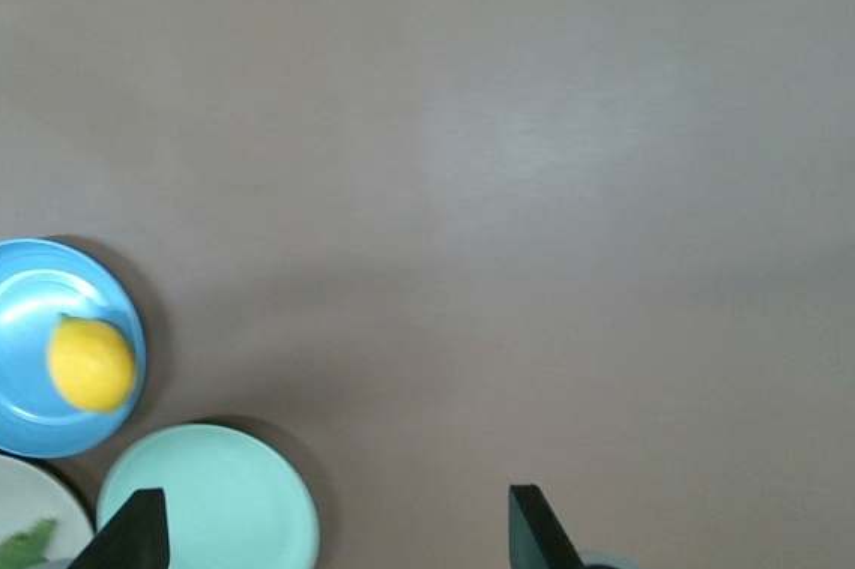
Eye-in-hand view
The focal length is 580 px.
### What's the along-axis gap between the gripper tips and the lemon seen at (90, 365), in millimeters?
About 304 mm

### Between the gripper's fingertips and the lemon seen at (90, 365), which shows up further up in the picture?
The lemon seen at (90, 365)

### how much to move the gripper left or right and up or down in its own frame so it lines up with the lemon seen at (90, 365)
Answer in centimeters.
Left by 21.9 cm and down by 4.2 cm

